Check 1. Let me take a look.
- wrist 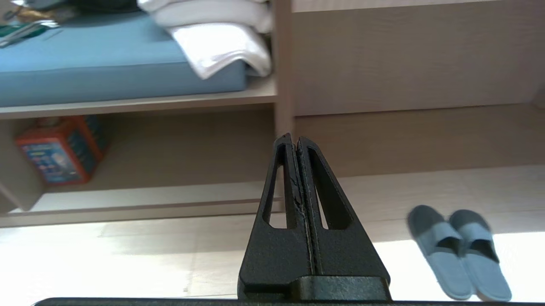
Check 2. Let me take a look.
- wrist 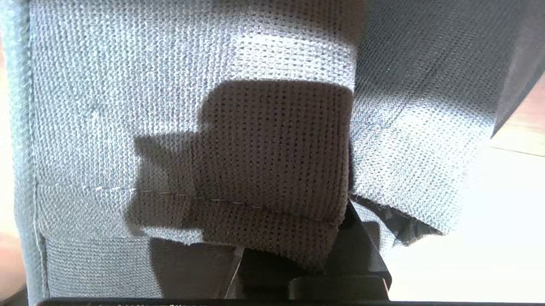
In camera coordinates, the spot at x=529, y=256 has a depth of 42.1 centimetres.
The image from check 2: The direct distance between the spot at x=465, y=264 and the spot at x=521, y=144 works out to 20.3 centimetres.
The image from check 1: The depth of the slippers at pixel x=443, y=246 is 75.1 centimetres.
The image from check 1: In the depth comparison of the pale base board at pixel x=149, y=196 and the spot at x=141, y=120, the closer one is the pale base board at pixel x=149, y=196.
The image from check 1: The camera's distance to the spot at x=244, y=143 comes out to 102.4 centimetres.
